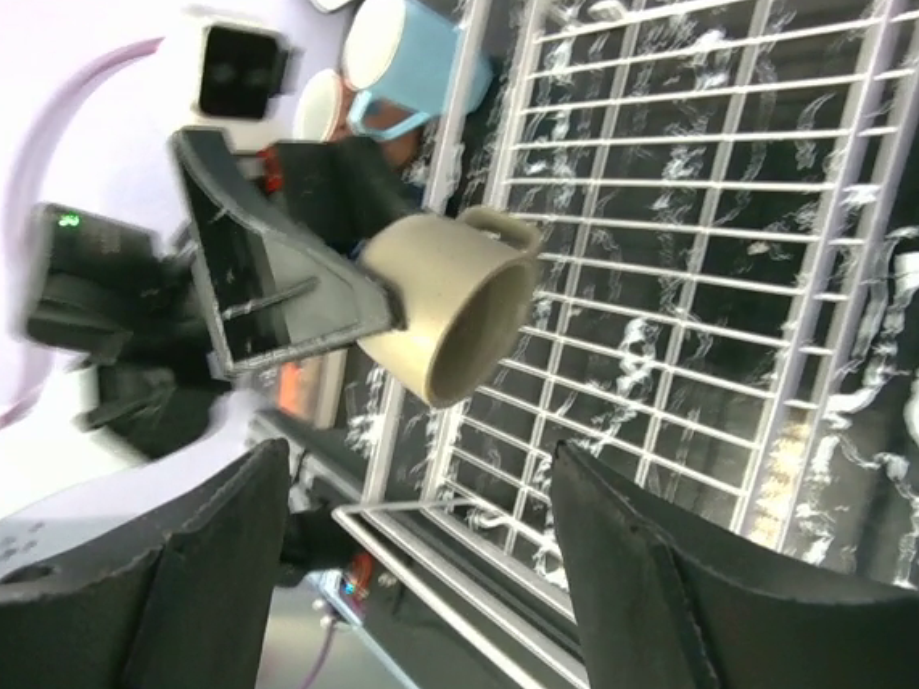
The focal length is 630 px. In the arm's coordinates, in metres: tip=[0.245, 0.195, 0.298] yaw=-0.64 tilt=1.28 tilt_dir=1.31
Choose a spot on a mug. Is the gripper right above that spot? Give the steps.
Mug: pixel (465, 298)
Going straight down, the gripper lands at: (852, 479)
Gap right in the image ≈ -0.024 m
Gap up in the image ≈ 0.053 m
Image right, in the arm's axes = (cos(yaw), sin(yaw)) = (cos(-0.64), sin(-0.64)) = (0.802, -0.597)
Image up, in the arm's axes = (-sin(yaw), cos(yaw)) = (0.597, 0.802)
Move = gap right × image right + gap up × image up = -0.024 × (0.802, -0.597) + 0.053 × (0.597, 0.802) = (0.012, 0.057) m
Target = tip + move = (0.245, 0.195) + (0.012, 0.057) = (0.257, 0.252) m
Length of the move = √(0.012² + 0.057²) = 0.058 m
Lined up (within 0.02 m)? 0.058 ≥ 0.02, so no
